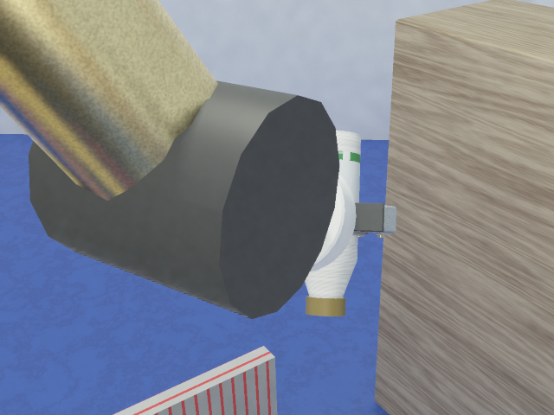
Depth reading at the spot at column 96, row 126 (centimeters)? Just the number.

18.9

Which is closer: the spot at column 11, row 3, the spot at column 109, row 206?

spot at column 11, row 3

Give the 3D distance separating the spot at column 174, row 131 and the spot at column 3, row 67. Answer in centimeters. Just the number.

4.9

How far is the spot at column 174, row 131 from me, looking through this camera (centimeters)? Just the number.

19.8

